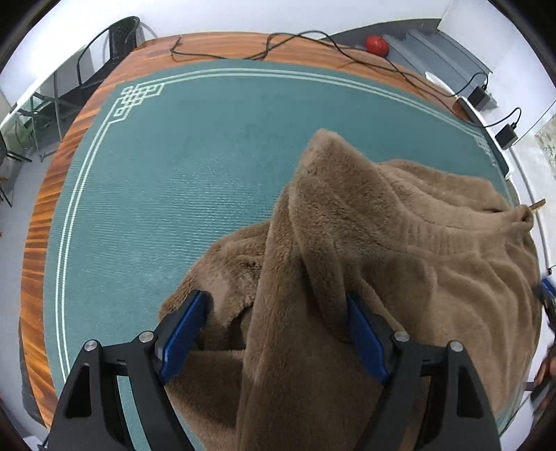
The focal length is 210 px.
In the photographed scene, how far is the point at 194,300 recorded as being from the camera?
9.9 cm

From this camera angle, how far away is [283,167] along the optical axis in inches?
6.62

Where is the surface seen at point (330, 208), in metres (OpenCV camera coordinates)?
(0.029, -0.015, 0.106)

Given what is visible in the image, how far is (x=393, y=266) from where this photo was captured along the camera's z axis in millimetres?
118

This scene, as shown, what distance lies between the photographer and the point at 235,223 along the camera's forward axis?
14.9 cm

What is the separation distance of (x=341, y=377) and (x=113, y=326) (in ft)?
0.521

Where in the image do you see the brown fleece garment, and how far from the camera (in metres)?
(365, 243), 0.113 metres

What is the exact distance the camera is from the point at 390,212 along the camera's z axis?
0.388 feet

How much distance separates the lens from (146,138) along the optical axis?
0.167m

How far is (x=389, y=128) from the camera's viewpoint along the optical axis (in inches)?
8.15

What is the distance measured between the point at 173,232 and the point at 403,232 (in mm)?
158

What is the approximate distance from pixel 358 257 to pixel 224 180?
112 mm

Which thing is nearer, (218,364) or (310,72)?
(218,364)

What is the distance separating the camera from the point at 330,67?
0.806ft

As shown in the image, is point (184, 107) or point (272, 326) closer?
point (272, 326)

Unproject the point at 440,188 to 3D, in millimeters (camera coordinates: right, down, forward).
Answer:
(153, -45, 147)

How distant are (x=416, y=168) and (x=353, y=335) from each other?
14.8 centimetres

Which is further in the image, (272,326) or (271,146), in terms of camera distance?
(271,146)
